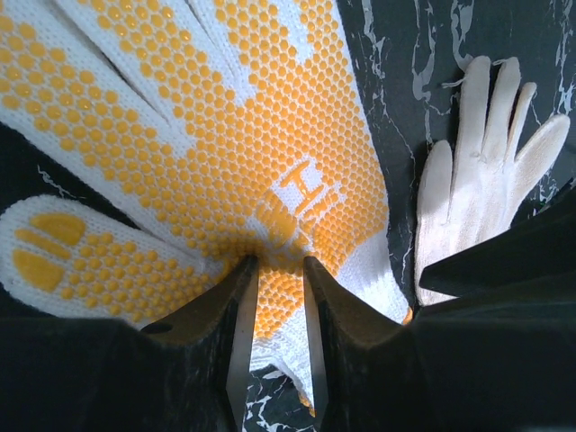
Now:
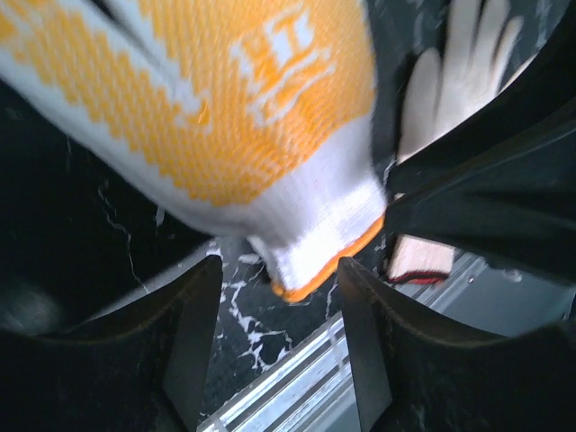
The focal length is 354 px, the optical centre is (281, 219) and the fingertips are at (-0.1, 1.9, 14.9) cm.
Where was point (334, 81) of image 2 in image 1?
[346, 209]
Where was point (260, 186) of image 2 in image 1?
[280, 318]
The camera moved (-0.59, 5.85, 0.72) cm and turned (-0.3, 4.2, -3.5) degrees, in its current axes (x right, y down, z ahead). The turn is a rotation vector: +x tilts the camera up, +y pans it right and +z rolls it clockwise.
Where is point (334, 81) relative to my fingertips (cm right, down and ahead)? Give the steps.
In image 1: (346, 209)
Lens distortion: small
Corrected for the turn = (346, 209) rotated by (0.3, -4.2, 3.5) degrees = (320, 210)
Disparity in y = 210 - 81 = 129 px
Pixels from centre = 210 - 219 = -9 px
Depth = (focal length * move down - pixels from centre * move ahead) / disparity = (354 * 5.85 - (-9) * 0.72) / 129 = (2070.9 - (-6.48)) / 129 = 2077.38 / 129 = 16.1 cm
Right of the camera = (x - centre x) * depth / focal length = (334 - 281) * 16.1 / 354 = 2.4 cm
Down from the camera = (y - centre y) * depth / focal length = (81 - 219) * 16.1 / 354 = -6.3 cm
Offset = (right, down, depth) - fingertips = (2.4, -6.3, 16.1) - (-0.1, 1.9, 14.9) = (2.5, -8.2, 1.2) cm
Between the fingers? no
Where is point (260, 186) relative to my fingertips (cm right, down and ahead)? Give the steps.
In image 1: (280, 318)
Lens distortion: small
Corrected for the turn = (280, 318) rotated by (0.3, -4.2, 3.5) degrees = (248, 315)
Disparity in y = 315 - 186 = 129 px
Pixels from centre = 315 - 219 = 96 px
Depth = (focal length * move down - pixels from centre * move ahead) / disparity = (354 * 5.85 - 96 * 0.72) / 129 = (2070.9 - 69.12) / 129 = 2001.78 / 129 = 15.5 cm
Right of the camera = (x - centre x) * depth / focal length = (260 - 281) * 15.5 / 354 = -0.9 cm
Down from the camera = (y - centre y) * depth / focal length = (186 - 219) * 15.5 / 354 = -1.4 cm
Offset = (right, down, depth) - fingertips = (-0.9, -1.4, 15.5) - (-0.1, 1.9, 14.9) = (-0.8, -3.3, 0.6) cm
Between the fingers? no
